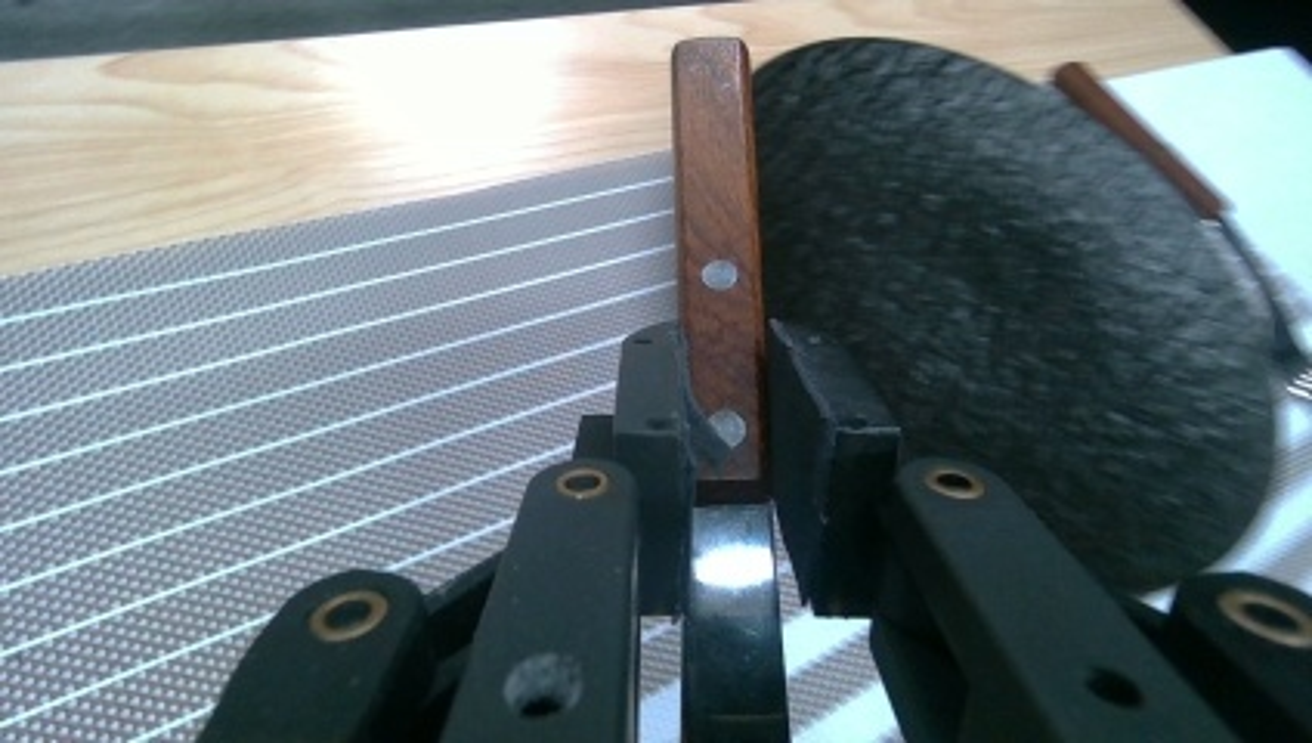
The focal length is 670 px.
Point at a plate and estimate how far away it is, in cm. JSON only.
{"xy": [1007, 280], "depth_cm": 23.5}
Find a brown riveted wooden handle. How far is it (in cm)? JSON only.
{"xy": [713, 199], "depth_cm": 11.7}
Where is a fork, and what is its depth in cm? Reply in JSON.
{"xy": [1146, 140], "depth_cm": 29.2}
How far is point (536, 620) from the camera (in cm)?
5.4
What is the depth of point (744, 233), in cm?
11.2
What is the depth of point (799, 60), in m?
0.238
